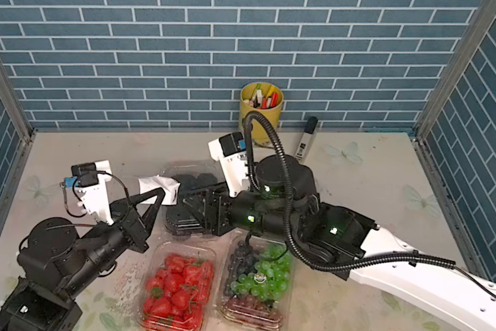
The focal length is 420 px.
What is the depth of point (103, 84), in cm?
114.3
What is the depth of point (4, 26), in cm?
100.8
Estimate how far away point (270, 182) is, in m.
0.517
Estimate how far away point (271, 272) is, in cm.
85.9
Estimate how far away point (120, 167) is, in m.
1.150
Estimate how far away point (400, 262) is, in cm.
48.3
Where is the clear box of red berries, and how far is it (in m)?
(179, 281), 0.871 m
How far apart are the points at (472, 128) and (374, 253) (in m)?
0.748
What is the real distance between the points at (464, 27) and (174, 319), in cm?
96.5
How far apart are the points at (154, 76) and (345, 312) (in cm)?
75.1
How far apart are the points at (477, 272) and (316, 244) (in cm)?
73.2
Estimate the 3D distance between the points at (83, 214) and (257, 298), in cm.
43.6
